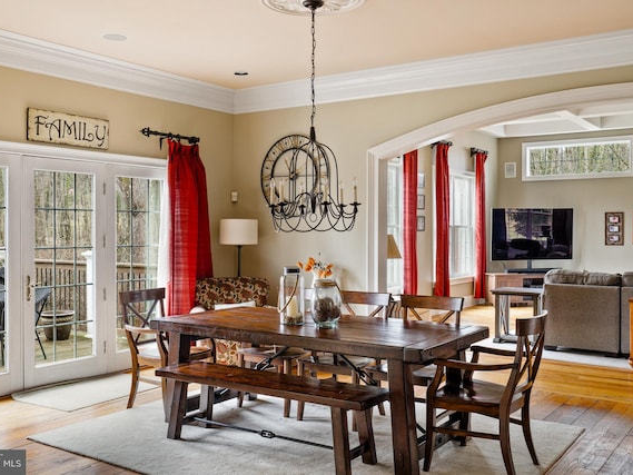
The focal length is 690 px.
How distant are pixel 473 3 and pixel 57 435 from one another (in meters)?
3.79

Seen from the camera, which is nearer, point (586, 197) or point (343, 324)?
point (343, 324)

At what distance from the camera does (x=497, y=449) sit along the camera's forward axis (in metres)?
4.12

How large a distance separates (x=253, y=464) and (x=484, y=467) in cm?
128

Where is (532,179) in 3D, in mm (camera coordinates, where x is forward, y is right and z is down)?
(11555, 3595, -964)

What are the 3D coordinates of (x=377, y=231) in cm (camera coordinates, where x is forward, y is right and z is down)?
(642, 57, -5)

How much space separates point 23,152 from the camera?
5.31 meters

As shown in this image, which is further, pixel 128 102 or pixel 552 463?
pixel 128 102

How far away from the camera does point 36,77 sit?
5.39 m

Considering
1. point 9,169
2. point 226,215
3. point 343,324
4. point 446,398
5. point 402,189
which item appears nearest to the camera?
point 446,398

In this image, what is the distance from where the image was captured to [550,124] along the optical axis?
10.9 metres

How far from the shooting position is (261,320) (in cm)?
442

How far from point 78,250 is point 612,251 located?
824 cm

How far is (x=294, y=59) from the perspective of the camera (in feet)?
19.1

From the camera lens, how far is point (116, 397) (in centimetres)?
528

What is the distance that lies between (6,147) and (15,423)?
80.0 inches

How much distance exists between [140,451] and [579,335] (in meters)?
4.88

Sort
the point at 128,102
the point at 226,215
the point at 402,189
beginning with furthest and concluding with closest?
1. the point at 402,189
2. the point at 226,215
3. the point at 128,102

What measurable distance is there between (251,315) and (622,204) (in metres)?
8.03

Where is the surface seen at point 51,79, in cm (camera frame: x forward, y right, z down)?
(550, -213, -127)

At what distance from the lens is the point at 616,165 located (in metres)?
10.8

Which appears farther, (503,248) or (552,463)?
(503,248)

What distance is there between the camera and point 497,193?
1190 cm
